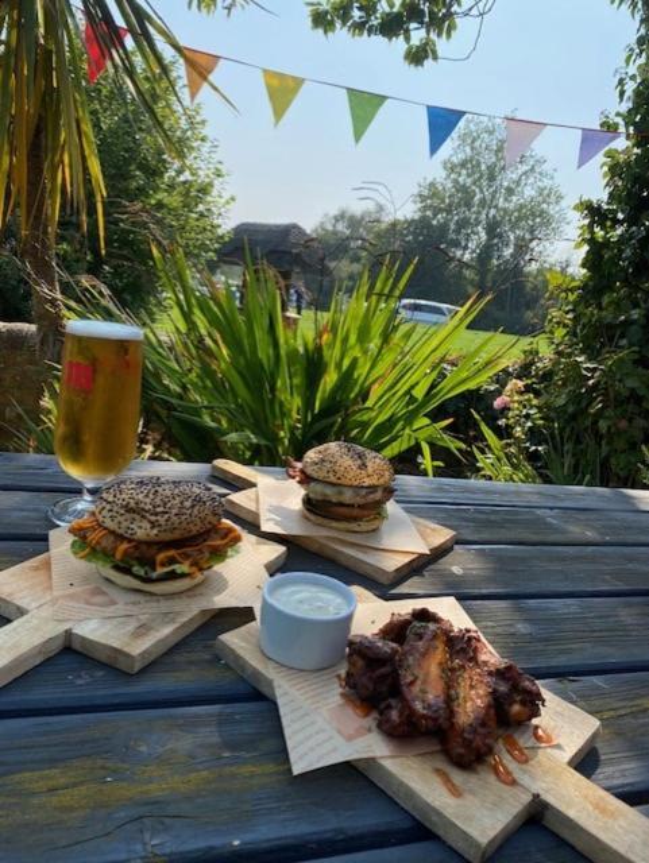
The longest side of the glass of beer is approximately 198 millimeters.
The real-world length of the black sesame seed bun seen at (x=158, y=509) comes to approximately 109 millimeters.
A ruler laid along the burger with sesame bun seen at (x=155, y=534) would read about 140 millimeters.
For the wooden plank seen at (x=328, y=545) versus the burger with sesame bun seen at (x=155, y=534), the deeper object is the wooden plank.
Measured across, the glass of beer comes to 77 millimeters.
The estimated depth of the black sesame seed bun seen at (x=158, y=509) from the camera is 699 millimeters.
